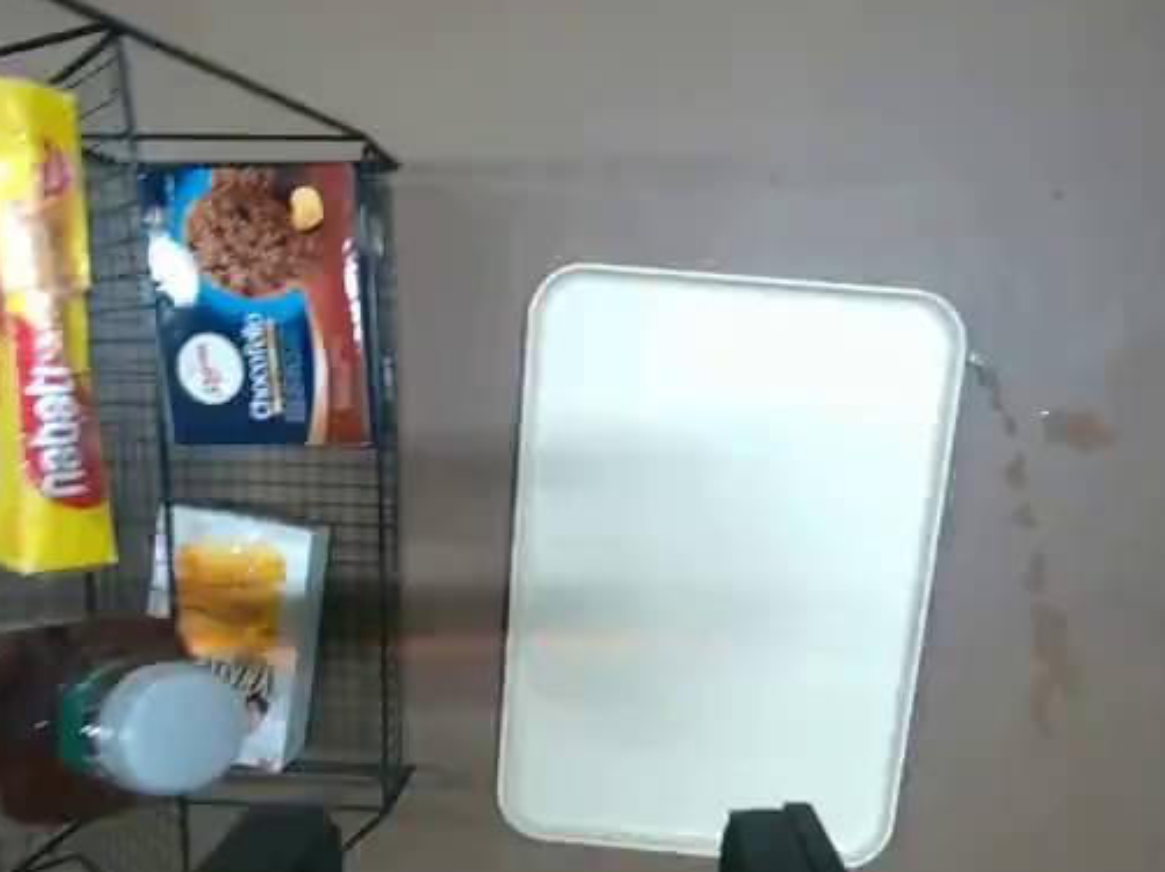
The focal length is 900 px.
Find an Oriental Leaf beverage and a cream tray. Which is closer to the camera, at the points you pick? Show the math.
Oriental Leaf beverage: pixel (96, 719), depth ~ 27.8 cm
Cream tray: pixel (724, 561), depth ~ 58.3 cm
Depths: 27.8 < 58.3
Closer to the camera: Oriental Leaf beverage
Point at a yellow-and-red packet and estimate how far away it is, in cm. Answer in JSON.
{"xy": [19, 326], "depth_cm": 35.7}
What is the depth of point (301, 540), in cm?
54.8
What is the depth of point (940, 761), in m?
0.60
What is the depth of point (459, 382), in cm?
57.4
